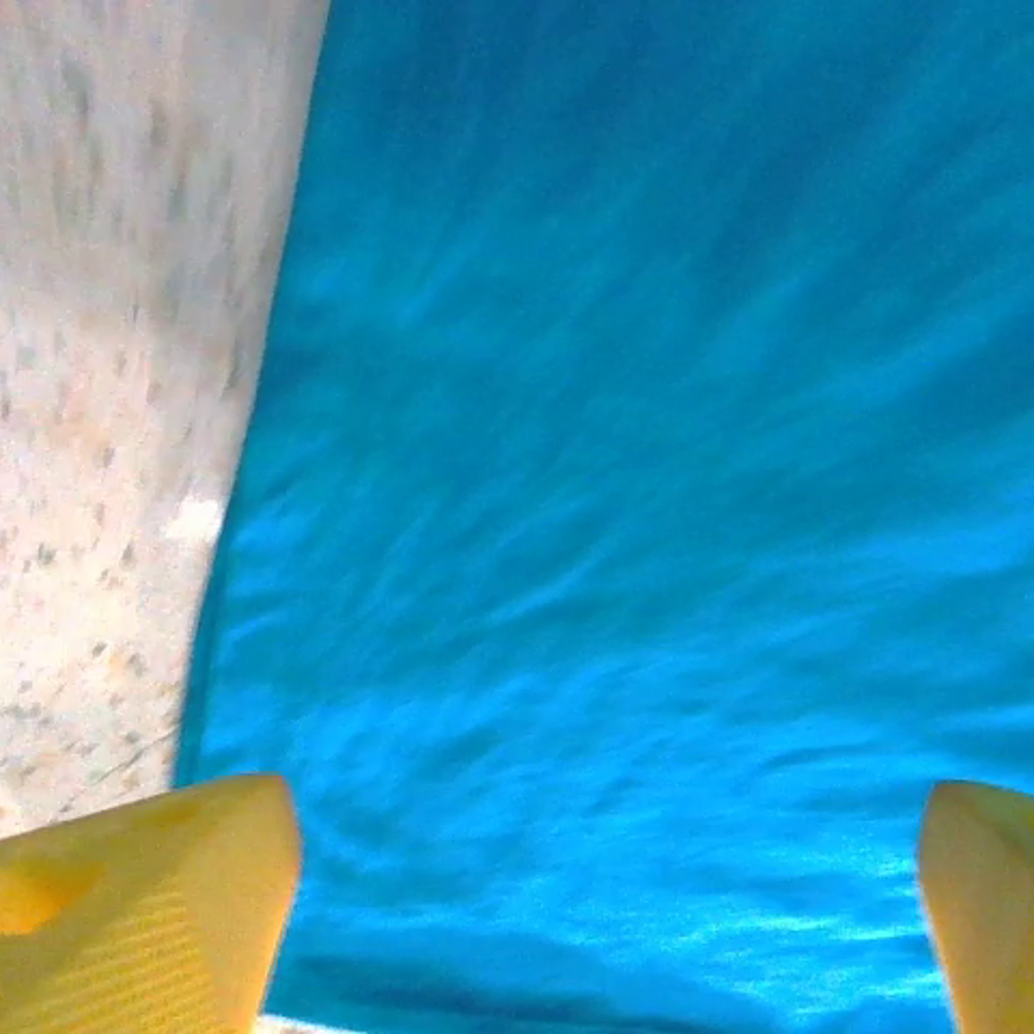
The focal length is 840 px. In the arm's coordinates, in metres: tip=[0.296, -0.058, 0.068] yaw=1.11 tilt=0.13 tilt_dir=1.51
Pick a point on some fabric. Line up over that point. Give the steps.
Fabric: pixel (767, 431)
Where the gripper would land: (565, 568)
Gap right in the picture ≈ 0.034 m
Gap up in the picture ≈ 0.025 m
Picture right, in the arm's axes = (cos(yaw), sin(yaw)) = (cos(1.11), sin(1.11)) = (0.445, 0.896)
Picture up, in the arm's axes = (-sin(yaw), cos(yaw)) = (-0.896, 0.445)
Move = gap right · picture right + gap up · picture up = 0.034 · (0.445, 0.896) + 0.025 · (-0.896, 0.445) = (-0.007, 0.042) m
Goal = tip + move = (0.296, -0.058) + (-0.007, 0.042) = (0.289, -0.016) m
Length of the move = √((-0.007)² + 0.042²) = 0.043 m
Lined up before moving (within 0.02 m)? 0.043 ≥ 0.02, so no
